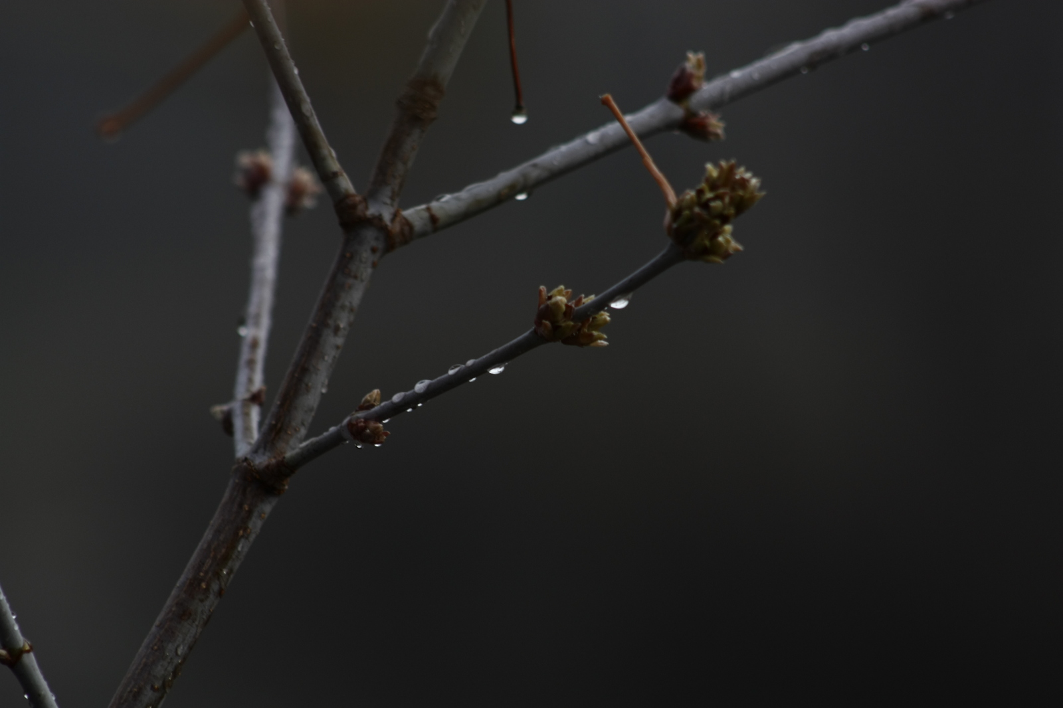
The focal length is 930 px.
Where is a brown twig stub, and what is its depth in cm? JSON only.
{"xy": [171, 80], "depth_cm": 17.2}
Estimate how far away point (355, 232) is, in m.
0.149
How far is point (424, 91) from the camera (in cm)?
14.7
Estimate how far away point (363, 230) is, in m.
0.149
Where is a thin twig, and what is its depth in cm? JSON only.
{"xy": [478, 366], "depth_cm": 12.6}
